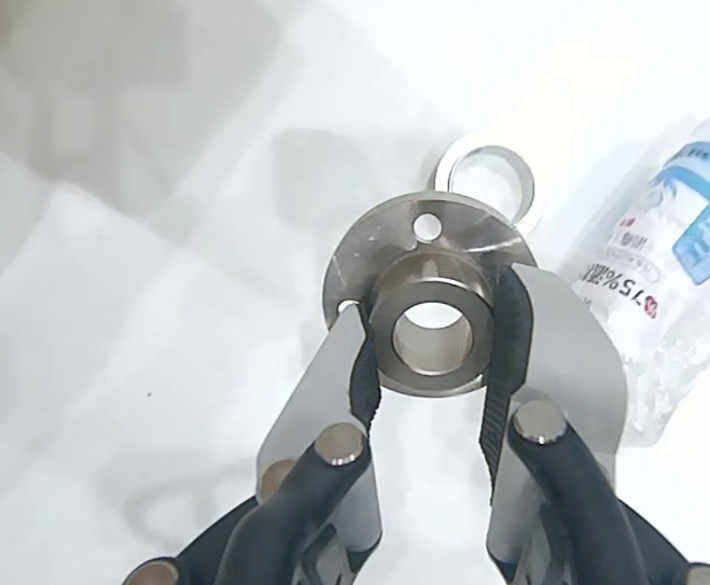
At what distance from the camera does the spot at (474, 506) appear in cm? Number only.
23.8
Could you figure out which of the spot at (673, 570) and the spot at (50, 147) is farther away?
spot at (50, 147)
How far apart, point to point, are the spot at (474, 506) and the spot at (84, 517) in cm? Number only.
16.8
